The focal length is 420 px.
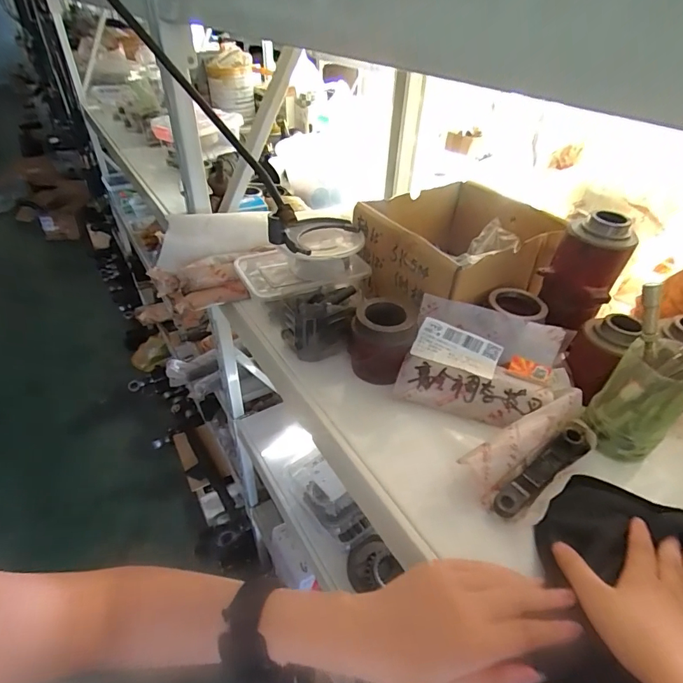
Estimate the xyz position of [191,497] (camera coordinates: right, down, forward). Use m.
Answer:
(-0.607, 0.630, 1.678)

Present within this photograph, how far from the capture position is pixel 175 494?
5.487 ft

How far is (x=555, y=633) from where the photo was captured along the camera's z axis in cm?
27.5

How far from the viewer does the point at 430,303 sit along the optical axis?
0.476 metres

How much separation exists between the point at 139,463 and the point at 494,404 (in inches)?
66.60

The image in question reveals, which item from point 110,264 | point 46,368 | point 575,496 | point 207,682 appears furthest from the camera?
point 110,264

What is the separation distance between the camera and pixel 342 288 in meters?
0.533

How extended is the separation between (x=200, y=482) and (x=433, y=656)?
3.898ft

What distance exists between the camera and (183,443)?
1425 mm

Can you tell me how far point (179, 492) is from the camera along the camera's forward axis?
167.5 centimetres

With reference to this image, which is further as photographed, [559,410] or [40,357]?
[40,357]

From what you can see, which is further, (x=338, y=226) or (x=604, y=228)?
(x=338, y=226)

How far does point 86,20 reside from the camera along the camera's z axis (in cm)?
203.1

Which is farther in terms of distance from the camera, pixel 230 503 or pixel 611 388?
pixel 230 503

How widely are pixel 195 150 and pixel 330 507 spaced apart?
0.568m

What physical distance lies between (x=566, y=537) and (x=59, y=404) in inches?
81.66

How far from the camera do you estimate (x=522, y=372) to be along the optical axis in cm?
45.5

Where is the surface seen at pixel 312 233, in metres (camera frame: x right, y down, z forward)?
(-0.038, -0.143, 0.563)

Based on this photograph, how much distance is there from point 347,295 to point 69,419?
180.6 centimetres

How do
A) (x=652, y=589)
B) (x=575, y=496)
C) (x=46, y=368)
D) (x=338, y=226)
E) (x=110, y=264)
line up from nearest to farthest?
(x=652, y=589) → (x=575, y=496) → (x=338, y=226) → (x=46, y=368) → (x=110, y=264)

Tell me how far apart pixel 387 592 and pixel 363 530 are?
1.250 ft

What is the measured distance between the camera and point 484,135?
222.3cm

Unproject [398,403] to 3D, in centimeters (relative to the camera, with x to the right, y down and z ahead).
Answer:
(6.3, 6.9, 46.6)
